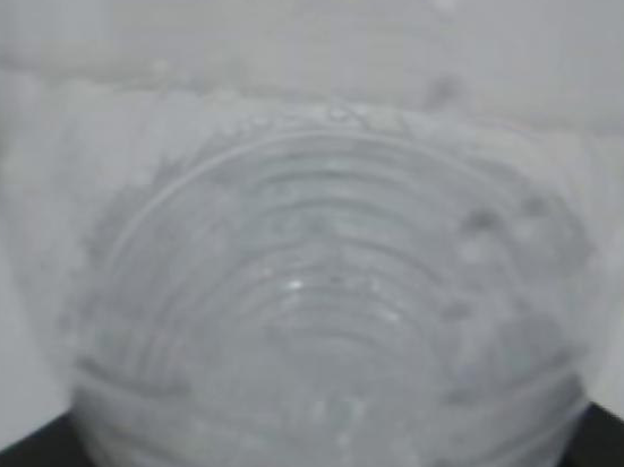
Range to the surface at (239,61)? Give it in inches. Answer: 16.9
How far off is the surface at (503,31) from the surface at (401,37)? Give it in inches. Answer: 2.6
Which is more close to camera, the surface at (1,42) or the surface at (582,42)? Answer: surface at (582,42)
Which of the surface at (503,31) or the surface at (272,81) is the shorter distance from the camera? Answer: surface at (503,31)
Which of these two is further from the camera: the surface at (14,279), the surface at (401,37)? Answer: surface at (401,37)
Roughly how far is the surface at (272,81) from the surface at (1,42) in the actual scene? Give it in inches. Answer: 9.9
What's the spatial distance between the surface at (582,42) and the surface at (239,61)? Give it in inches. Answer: 9.5
